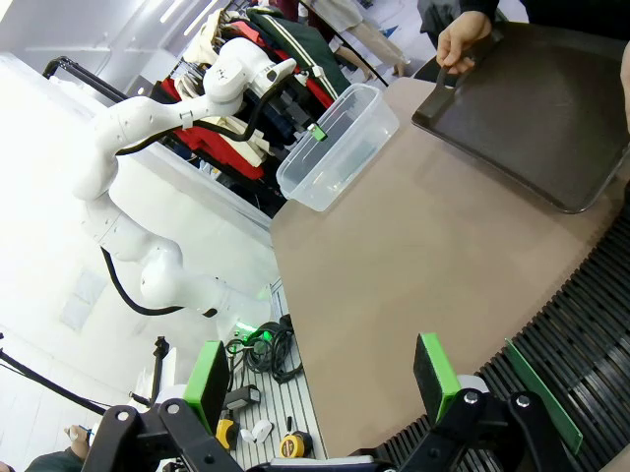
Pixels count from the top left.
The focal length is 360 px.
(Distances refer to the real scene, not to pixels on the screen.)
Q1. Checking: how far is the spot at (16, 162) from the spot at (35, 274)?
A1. 77.9 cm

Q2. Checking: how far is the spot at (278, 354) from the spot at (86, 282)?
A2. 181.2 cm

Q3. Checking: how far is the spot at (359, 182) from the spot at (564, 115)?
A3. 48.5 cm

